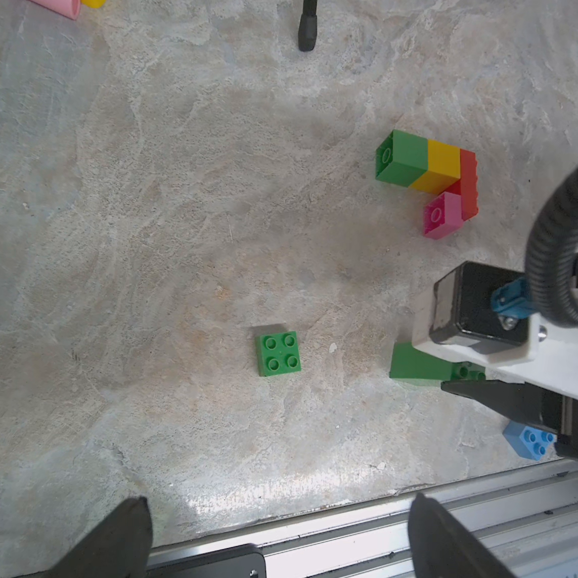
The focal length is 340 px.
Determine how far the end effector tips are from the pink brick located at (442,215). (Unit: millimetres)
319

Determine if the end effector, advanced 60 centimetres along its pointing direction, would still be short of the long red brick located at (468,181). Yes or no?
no

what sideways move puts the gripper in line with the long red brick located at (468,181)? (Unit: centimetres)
right 18.8

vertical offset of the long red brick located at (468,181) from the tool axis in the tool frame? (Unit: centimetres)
up 5.1

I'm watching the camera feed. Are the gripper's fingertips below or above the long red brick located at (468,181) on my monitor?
below

